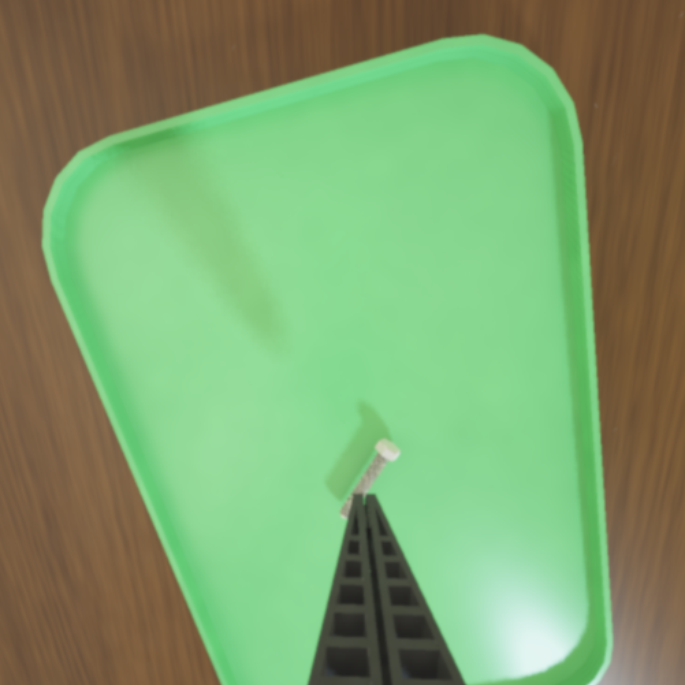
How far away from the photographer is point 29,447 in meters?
0.160

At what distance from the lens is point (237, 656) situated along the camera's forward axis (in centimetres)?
18.6

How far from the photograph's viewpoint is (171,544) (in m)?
0.163

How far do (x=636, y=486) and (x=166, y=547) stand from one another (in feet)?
0.731

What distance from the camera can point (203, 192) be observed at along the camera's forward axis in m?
0.136

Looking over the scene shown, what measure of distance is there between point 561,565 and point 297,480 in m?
0.137

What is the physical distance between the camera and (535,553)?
17.5 centimetres

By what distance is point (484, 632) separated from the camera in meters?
0.185

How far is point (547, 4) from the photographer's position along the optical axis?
0.130 m

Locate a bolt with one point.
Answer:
(372, 471)

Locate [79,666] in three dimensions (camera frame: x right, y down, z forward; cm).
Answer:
(-15.0, 18.4, 18.9)

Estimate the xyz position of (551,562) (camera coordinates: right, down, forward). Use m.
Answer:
(0.102, 0.108, 0.176)

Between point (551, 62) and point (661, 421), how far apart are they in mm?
154

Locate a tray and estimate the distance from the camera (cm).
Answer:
[345,335], 15.0 cm

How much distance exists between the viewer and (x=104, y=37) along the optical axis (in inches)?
5.03

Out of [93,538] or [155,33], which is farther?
[93,538]

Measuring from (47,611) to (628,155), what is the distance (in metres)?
0.345

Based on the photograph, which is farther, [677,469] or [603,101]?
[677,469]

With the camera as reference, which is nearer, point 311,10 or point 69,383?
point 311,10
